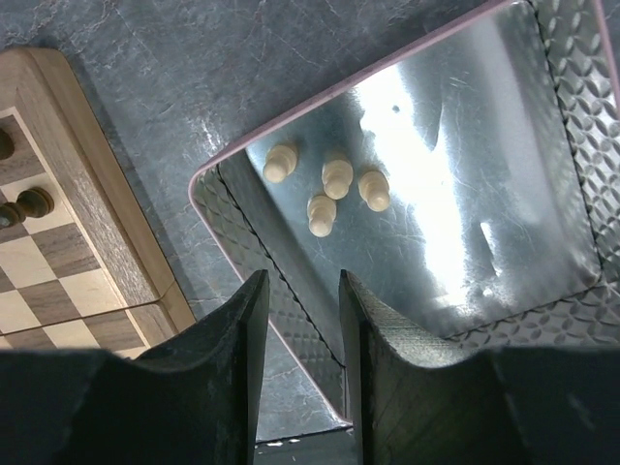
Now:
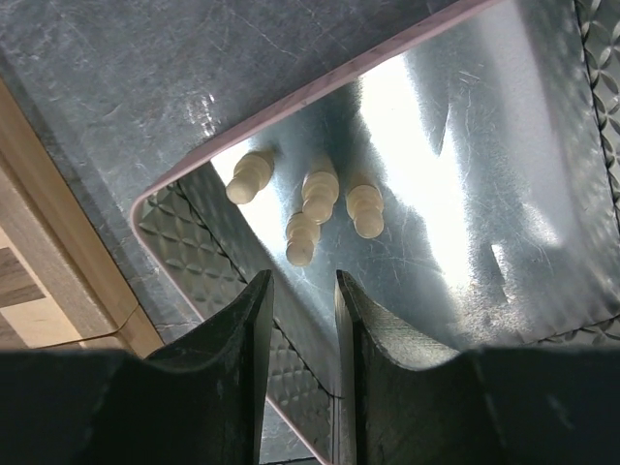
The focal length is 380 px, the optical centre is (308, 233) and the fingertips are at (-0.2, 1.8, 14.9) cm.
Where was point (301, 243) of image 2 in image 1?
[323, 215]
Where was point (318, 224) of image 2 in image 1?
[335, 201]
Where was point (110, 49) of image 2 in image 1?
[169, 60]
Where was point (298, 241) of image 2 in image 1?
[319, 217]
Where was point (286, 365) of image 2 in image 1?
[304, 332]
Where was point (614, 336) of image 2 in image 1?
[588, 304]
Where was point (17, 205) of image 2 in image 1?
[86, 186]
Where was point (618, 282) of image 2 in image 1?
[589, 257]
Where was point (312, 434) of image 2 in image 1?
[328, 393]
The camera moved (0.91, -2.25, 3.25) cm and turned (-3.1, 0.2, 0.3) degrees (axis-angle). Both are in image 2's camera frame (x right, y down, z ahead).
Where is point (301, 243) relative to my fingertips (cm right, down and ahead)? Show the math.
Same point in image 1: (323, 215)
Lens distortion: small
Without the rotation = (323, 215) rotated by (3.1, -0.2, -0.3) degrees = (322, 194)
Disparity in y = 194 - 243 = -49 px
Pixels from centre = 194 - 233 = -39 px
Depth = (focal length * move down - pixels from centre * move ahead) / disparity = (380 * (-2.25) - (-39) * 3.25) / (-49) = (-855 - (-126.75)) / (-49) = -728.25 / (-49) = 14.9 cm
Right of the camera = (x - centre x) * depth / focal length = (301 - 308) * 14.9 / 380 = -0.3 cm
Down from the camera = (y - centre y) * depth / focal length = (243 - 233) * 14.9 / 380 = 0.4 cm
From the fingertips = (right, down, depth) - fingertips = (-0.3, 0.4, 14.9) - (-0.2, 1.8, 14.9) = (-0.1, -1.4, 0.0) cm
Between the fingers? maybe
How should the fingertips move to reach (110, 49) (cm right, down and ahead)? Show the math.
Same point in image 1: (169, 60)
Lens distortion: small
Without the rotation = (169, 60) rotated by (3.1, -0.2, -0.3) degrees = (163, 35)
Disparity in x = 163 - 110 = 53 px
Pixels from centre = 163 - 308 = -145 px
Depth = (focal length * move right - pixels from centre * move ahead) / disparity = (380 * 0.91 - (-145) * 3.25) / 53 = (345.8 - (-471.25)) / 53 = 817.05 / 53 = 15.4 cm
Right of the camera = (x - centre x) * depth / focal length = (110 - 308) * 15.4 / 380 = -8.0 cm
Down from the camera = (y - centre y) * depth / focal length = (49 - 233) * 15.4 / 380 = -7.5 cm
From the fingertips = (right, down, depth) - fingertips = (-8.0, -7.5, 15.4) - (-0.2, 1.8, 14.9) = (-7.8, -9.3, 0.5) cm
Between the fingers? no
